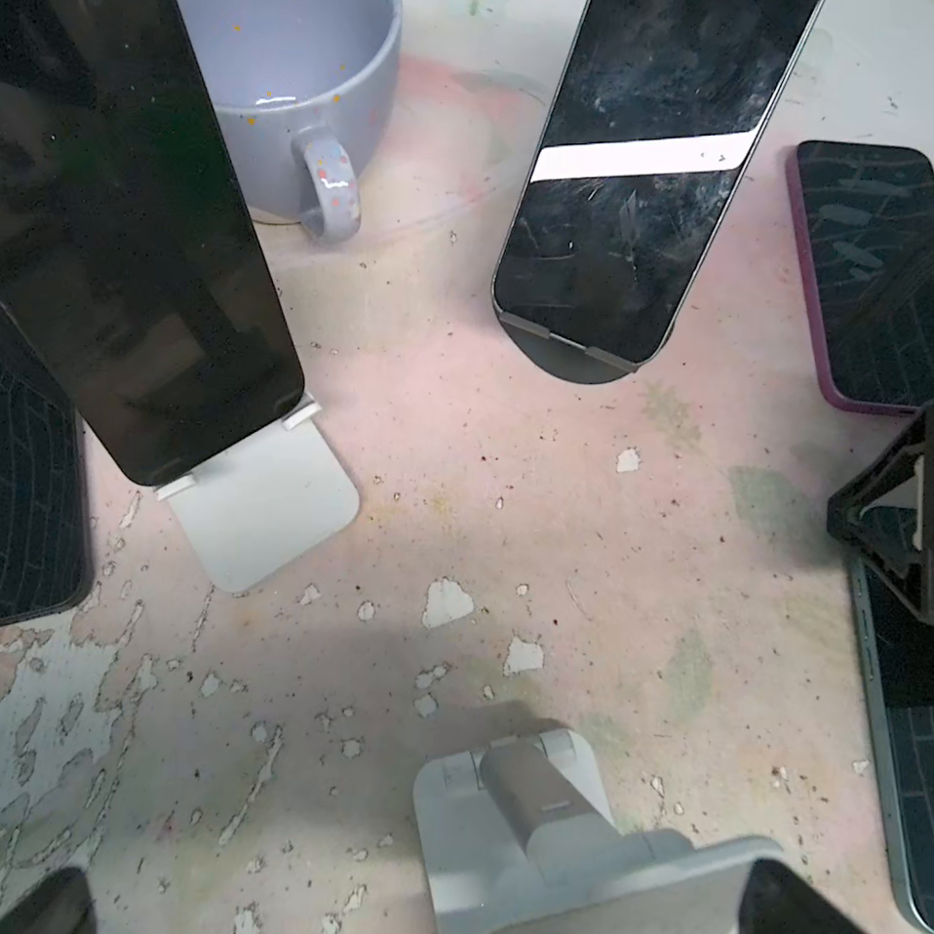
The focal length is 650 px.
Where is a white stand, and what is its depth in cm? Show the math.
Location: (271, 496)
Edges: (192, 545), (335, 455)
Size in the image = √((335 − 192)² + (545 − 455)²) = 169 px
Physical size ≈ 6.6 cm
Depth = focal length × physical size / size in the image = 650 × 6.6 / 169 = 25.4 cm
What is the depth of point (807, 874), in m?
0.233
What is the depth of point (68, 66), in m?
0.152
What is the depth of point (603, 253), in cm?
24.8
